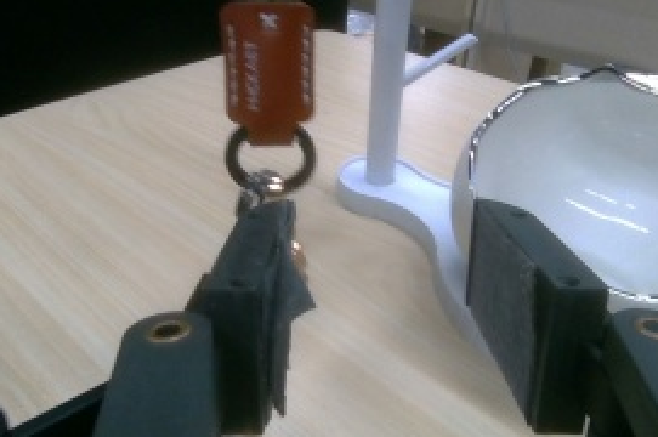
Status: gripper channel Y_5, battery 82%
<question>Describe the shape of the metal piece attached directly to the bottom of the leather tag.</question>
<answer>A round ring</answer>
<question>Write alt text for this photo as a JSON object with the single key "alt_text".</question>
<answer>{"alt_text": "A robot gripper over a light wooden table, with a brown leather keychain, a white stand and a white bowl with a shiny silvery rim."}</answer>
<question>The brown leather tag located at 268,66, length end to end? Report lengths in cm.</question>
<answer>around 3.7 centimeters</answer>
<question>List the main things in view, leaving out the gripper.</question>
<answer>Keychain, white stand, white bowl, wooden table</answer>
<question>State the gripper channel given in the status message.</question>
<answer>Y_5</answer>
<question>Give your best guess for how wide the brown leather tag located at 268,66 is. Report lengths in cm.</question>
<answer>around 2.4 centimeters</answer>
